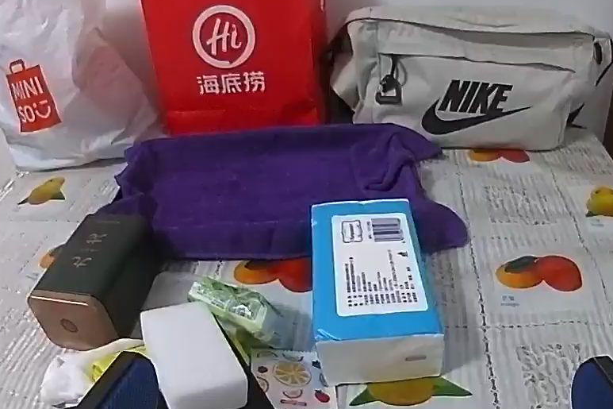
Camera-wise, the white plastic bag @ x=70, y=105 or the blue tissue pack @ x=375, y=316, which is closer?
the blue tissue pack
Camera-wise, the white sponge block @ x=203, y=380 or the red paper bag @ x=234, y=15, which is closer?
the white sponge block
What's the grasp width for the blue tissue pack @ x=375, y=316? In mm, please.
approximately 86 mm
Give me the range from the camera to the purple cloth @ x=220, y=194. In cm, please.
approximately 55.4 cm
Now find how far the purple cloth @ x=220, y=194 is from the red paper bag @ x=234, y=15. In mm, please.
approximately 226 mm
